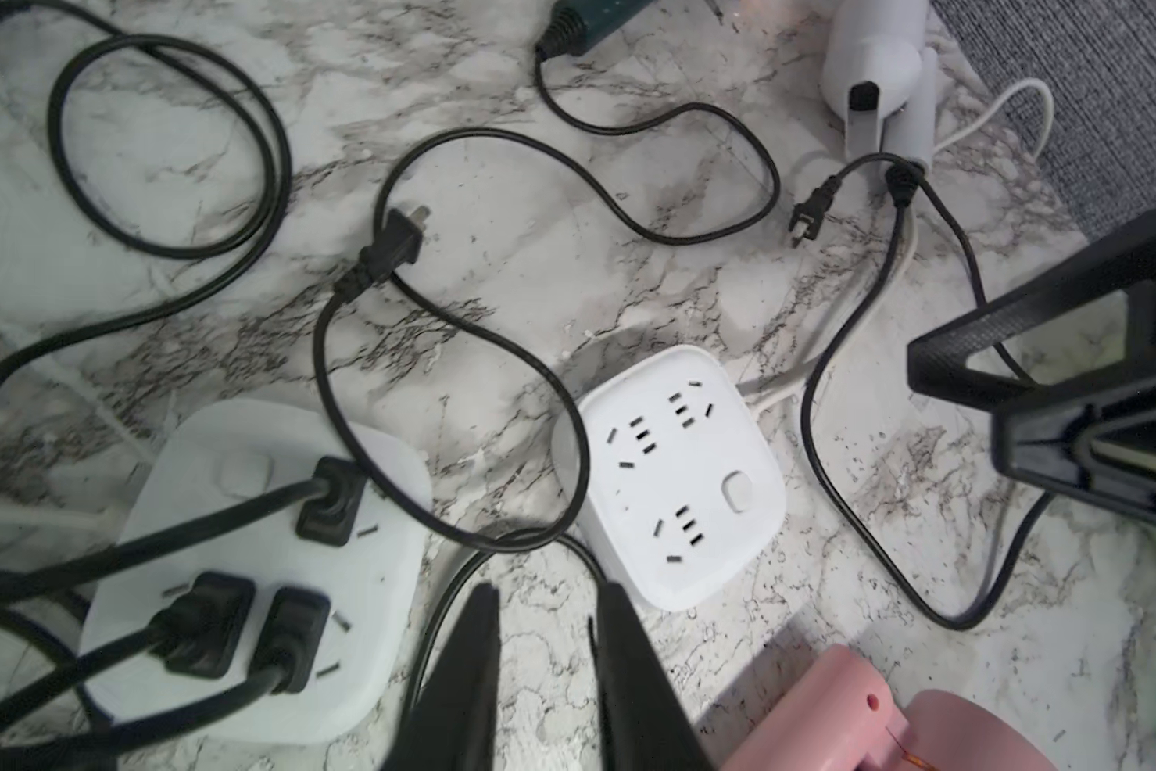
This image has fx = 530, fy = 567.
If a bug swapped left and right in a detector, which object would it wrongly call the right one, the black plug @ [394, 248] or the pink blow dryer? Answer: The black plug
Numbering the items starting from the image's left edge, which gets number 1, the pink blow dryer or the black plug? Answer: The black plug
